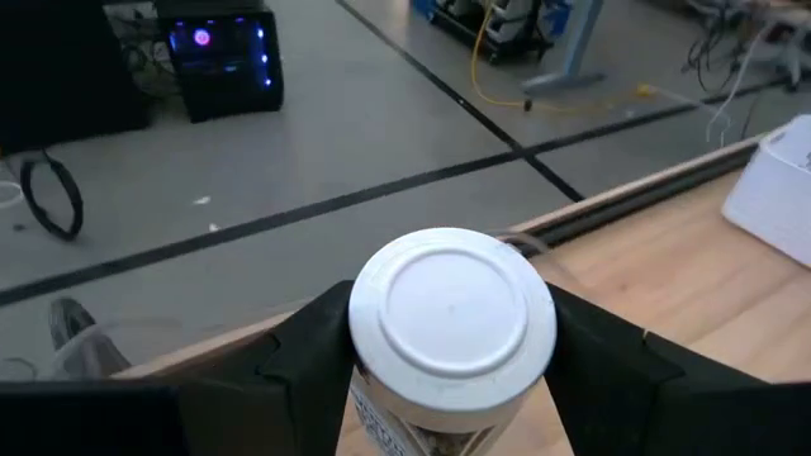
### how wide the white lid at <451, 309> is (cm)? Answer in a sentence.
The white lid at <451, 309> measures 4.4 centimetres across.

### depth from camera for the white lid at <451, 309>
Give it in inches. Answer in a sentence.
Looking through the camera, the white lid at <451, 309> is about 3.5 inches away.

